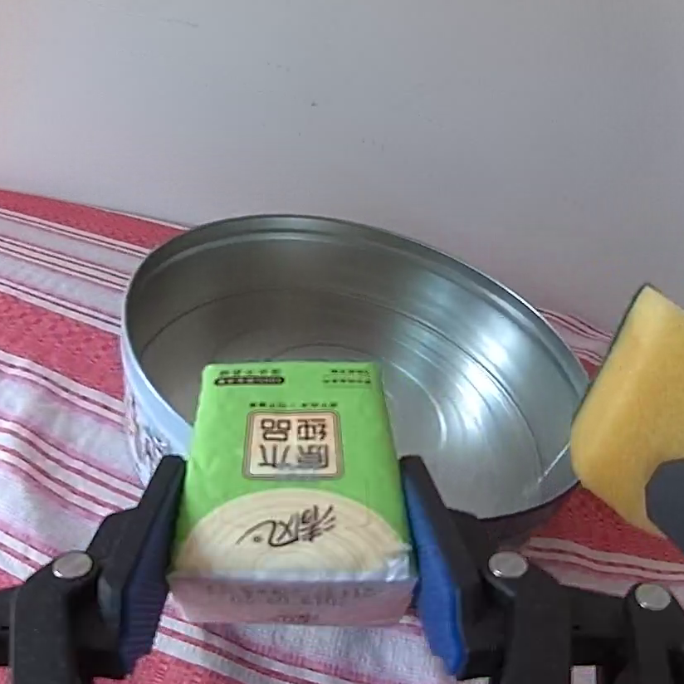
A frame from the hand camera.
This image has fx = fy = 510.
How wide is the green tissue pack where the fingers would close on it?
A: 4.6 centimetres
B: 2.1 centimetres

A

So how far is the plain yellow sponge at column 676, row 388 from the green tissue pack at column 293, row 527?
A: 5.0 centimetres
B: 9.3 centimetres

B

